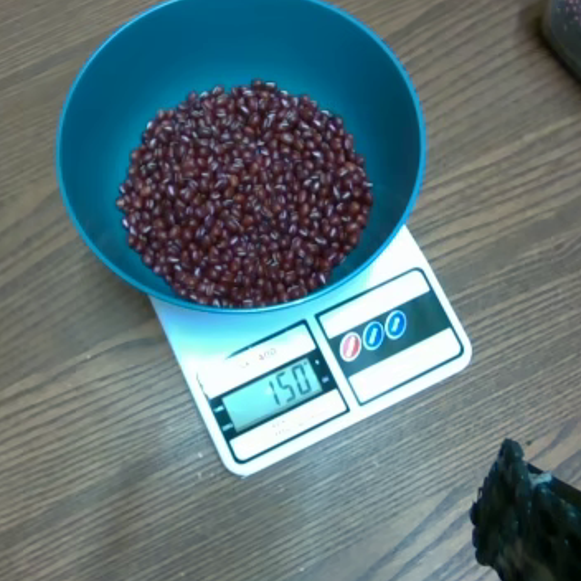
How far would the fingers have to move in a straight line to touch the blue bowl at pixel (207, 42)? approx. 256 millimetres
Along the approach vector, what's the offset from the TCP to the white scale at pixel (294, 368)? approx. 176 millimetres
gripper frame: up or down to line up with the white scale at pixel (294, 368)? down
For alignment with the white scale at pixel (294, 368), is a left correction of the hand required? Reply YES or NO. NO
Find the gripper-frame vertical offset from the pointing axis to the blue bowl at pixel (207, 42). up: 67 millimetres
